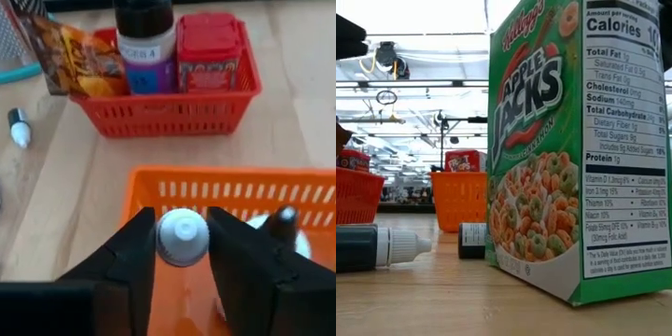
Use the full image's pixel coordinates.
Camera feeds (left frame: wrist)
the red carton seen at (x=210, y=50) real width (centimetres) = 4.8
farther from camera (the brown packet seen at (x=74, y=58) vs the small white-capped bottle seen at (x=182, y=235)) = brown packet
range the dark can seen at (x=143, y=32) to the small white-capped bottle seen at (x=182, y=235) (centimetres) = 18.1
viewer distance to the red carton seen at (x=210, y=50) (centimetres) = 22.7
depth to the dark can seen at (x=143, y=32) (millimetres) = 227
